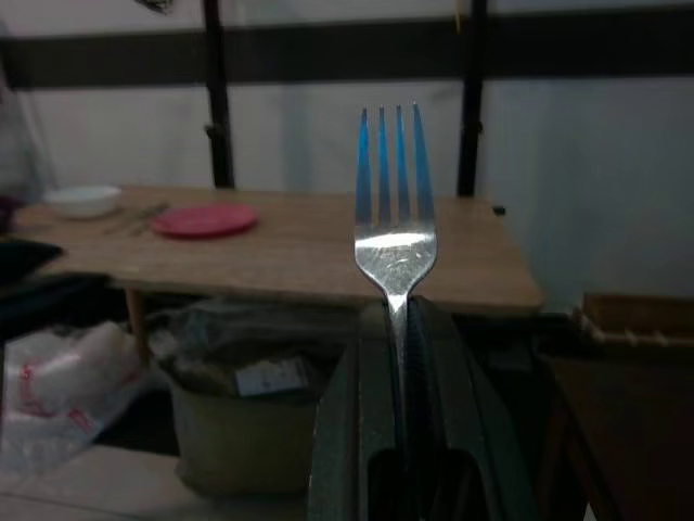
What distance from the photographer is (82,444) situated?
0.883m

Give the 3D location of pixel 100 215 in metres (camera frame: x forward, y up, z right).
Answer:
(0.883, 0.081, -0.498)

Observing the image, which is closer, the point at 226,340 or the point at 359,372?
the point at 359,372

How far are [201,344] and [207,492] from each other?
0.901ft

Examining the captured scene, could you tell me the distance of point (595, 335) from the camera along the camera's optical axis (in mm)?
1290

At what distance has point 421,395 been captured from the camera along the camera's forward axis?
82 mm

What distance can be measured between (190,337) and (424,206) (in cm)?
81.1

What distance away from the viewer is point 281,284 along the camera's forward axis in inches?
20.47

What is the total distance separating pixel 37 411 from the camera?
850 millimetres

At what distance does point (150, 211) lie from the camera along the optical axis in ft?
3.013

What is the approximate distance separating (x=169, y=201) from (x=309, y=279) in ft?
1.994

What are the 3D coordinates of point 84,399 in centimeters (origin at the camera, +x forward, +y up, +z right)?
(89.2, -29.5, -53.7)

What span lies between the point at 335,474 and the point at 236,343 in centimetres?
82.3

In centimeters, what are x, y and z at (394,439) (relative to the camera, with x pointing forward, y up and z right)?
(6.6, -2.7, 0.7)

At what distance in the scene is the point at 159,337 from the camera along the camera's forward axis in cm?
90.6

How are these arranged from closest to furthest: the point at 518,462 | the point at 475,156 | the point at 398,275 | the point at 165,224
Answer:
1. the point at 518,462
2. the point at 398,275
3. the point at 165,224
4. the point at 475,156

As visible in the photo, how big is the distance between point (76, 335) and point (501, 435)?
1.052m

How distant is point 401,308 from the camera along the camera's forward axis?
0.341 ft

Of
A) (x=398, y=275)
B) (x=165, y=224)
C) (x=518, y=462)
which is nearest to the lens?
(x=518, y=462)

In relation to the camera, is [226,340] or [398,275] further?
[226,340]

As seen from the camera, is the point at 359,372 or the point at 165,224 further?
the point at 165,224

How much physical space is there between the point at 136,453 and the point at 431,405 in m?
0.997

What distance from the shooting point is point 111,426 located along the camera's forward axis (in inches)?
36.63
